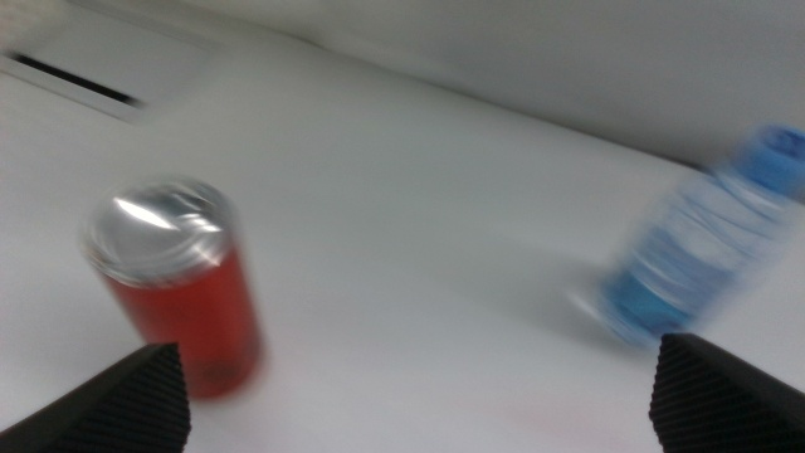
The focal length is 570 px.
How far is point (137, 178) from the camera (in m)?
0.428
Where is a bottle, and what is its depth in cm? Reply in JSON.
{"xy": [711, 237], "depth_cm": 30.4}
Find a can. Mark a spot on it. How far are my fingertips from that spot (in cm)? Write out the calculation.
Where the fingertips would meet: pixel (434, 378), depth ≈ 11.9 cm
Can: pixel (160, 228), depth ≈ 24.6 cm
Ahead = object depth - fingertip depth = 24.6 - 11.9 = 12.7 cm
Right of the fingertips ≈ -11.1 cm
Down from the fingertips ≈ -3.1 cm
Straight-line distance = √(ahead² + right² + down²) = √(12.7² + (-11.1)² + (-3.1)²) = 17.1 cm
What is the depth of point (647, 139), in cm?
50.1
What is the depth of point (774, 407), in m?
0.084
